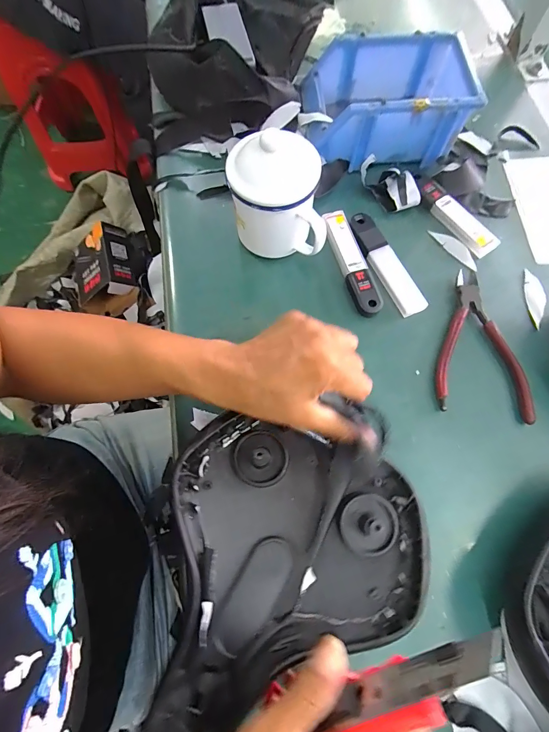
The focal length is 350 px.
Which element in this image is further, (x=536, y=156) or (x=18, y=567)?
(x=536, y=156)

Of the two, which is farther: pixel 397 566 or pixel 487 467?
pixel 487 467

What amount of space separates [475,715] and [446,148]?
1.754 feet

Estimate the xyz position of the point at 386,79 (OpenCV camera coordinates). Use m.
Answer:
(0.142, -0.363, 0.446)

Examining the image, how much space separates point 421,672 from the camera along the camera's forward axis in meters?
0.177

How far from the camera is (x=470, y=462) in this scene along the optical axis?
1.049 ft

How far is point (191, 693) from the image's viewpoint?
22.7 cm

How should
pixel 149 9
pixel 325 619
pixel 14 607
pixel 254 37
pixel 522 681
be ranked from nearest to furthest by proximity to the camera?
pixel 14 607 → pixel 325 619 → pixel 522 681 → pixel 254 37 → pixel 149 9

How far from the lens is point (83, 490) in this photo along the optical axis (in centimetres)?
40.0

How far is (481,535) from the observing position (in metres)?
0.295

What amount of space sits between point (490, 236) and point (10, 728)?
0.513 m

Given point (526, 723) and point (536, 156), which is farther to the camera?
point (536, 156)

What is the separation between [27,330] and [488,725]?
0.436 meters

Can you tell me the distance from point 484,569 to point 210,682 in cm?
22.2

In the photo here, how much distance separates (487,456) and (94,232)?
0.779 m

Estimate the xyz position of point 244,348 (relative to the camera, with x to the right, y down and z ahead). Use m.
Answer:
(-0.022, -0.013, 0.256)

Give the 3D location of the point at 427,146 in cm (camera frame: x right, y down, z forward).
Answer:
(17.9, -25.7, 41.2)

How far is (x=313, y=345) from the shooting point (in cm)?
23.6

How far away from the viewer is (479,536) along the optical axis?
295mm

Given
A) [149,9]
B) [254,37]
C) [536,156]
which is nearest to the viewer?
[536,156]

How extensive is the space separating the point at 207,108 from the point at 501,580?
55.3 centimetres

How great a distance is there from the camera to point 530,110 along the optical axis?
1.560 ft

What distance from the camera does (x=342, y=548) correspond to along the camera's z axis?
251 millimetres
